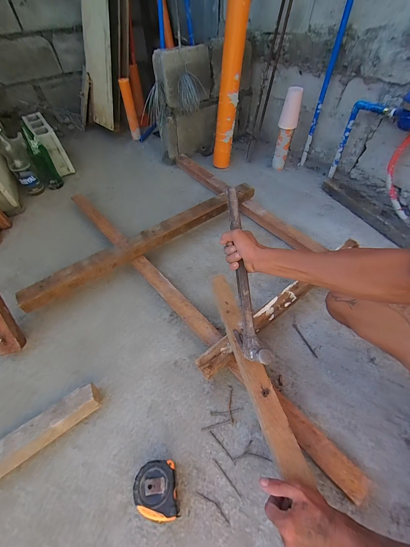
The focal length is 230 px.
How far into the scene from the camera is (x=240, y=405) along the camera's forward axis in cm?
54.2

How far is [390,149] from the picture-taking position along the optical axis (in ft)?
2.933

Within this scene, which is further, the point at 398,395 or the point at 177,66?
the point at 177,66

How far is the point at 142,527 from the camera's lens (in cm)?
42.3

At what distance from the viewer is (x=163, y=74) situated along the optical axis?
0.991 m

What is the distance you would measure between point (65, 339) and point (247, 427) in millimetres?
539

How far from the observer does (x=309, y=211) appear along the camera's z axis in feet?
3.189

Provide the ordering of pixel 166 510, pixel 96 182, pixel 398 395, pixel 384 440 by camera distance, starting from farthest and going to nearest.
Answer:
pixel 96 182
pixel 398 395
pixel 384 440
pixel 166 510

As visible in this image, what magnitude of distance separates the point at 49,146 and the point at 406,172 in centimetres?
156.9

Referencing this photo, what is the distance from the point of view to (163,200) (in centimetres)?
110.5

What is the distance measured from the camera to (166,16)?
1.284m

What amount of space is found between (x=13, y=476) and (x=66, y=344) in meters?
0.279

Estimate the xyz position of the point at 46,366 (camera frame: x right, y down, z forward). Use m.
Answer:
(-0.424, 0.249, 0.616)

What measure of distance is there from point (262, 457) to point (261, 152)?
1.341 metres

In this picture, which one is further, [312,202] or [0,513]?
[312,202]

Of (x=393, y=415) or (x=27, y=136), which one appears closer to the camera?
(x=393, y=415)

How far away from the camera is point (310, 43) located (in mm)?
919

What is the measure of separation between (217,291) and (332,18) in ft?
3.617

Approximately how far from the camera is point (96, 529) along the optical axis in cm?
42.5

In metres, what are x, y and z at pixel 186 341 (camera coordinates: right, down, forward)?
(-0.053, 0.189, 0.643)

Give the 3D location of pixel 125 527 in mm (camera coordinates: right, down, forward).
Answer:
(-145, 466, 423)

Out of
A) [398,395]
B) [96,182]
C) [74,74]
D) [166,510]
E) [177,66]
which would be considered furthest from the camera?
[74,74]

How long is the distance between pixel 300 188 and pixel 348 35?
0.523 meters
